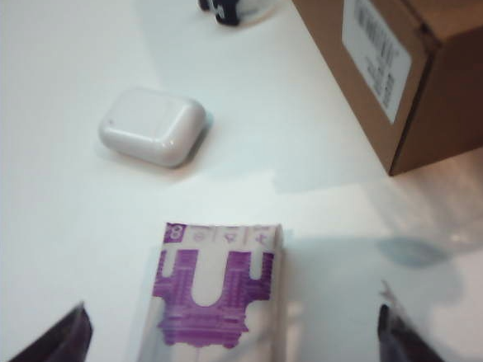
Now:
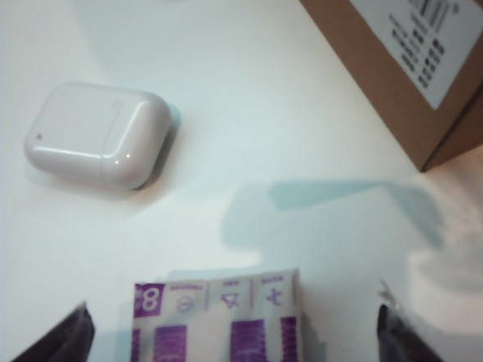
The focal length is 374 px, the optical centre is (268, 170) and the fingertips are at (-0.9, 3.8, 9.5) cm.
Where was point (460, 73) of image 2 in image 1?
[402, 97]
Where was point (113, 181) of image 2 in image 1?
[159, 158]
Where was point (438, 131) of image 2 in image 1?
[395, 141]
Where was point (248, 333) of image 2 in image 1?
[239, 259]
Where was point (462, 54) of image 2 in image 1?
[402, 84]
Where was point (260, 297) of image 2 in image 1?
[251, 238]
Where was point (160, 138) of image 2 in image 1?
[196, 133]
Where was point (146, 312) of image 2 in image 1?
[172, 239]
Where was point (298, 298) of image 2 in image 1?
[279, 245]
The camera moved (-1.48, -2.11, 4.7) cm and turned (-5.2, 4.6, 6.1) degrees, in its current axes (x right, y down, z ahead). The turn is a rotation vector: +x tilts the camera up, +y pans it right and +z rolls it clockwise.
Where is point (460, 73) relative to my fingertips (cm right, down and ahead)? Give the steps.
In image 1: (402, 97)
Lens distortion: small
Without the rotation = (402, 97) rotated by (5.2, -4.6, -6.1) degrees = (362, 51)
Disparity in x = 362 - 460 = -98 px
Pixels from centre = 362 - 268 = 94 px
Depth = (focal length * move right - pixels from centre * move ahead) / disparity = (374 * (-1.48) - 94 * 4.7) / (-98) = (-553.52 - 441.8) / (-98) = -995.32 / (-98) = 10.2 cm
Right of the camera = (x - centre x) * depth / focal length = (460 - 268) * 10.2 / 374 = 5.2 cm
Down from the camera = (y - centre y) * depth / focal length = (73 - 170) * 10.2 / 374 = -2.6 cm
Offset = (right, down, depth) - fingertips = (5.2, -2.6, 10.2) - (-0.9, 3.8, 9.5) = (6.1, -6.4, 0.7) cm
Would closing now pinch that exact spot? no
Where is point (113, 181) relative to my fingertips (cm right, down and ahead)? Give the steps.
In image 1: (159, 158)
Lens distortion: small
Without the rotation = (159, 158) rotated by (5.2, -4.6, -6.1) degrees = (122, 137)
Disparity in y = 137 - 181 = -44 px
Pixels from centre = 137 - 170 = -33 px
Depth = (focal length * move down - pixels from centre * move ahead) / disparity = (374 * (-2.11) - (-33) * 4.7) / (-44) = (-789.14 - (-155.1)) / (-44) = -634.04 / (-44) = 14.4 cm
Right of the camera = (x - centre x) * depth / focal length = (113 - 268) * 14.4 / 374 = -6.0 cm
Down from the camera = (y - centre y) * depth / focal length = (181 - 170) * 14.4 / 374 = 0.4 cm
Offset = (right, down, depth) - fingertips = (-6.0, 0.4, 14.4) - (-0.9, 3.8, 9.5) = (-5.1, -3.4, 4.9) cm
Would closing now pinch that exact spot? no
